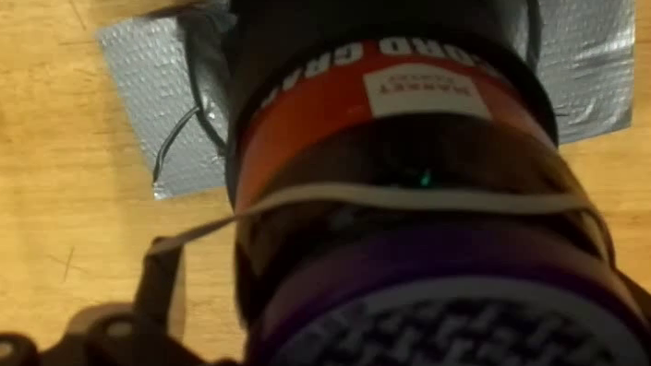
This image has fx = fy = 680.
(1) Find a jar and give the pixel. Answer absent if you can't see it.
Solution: (x=309, y=132)
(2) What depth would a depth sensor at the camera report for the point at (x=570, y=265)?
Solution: Around 102 millimetres.
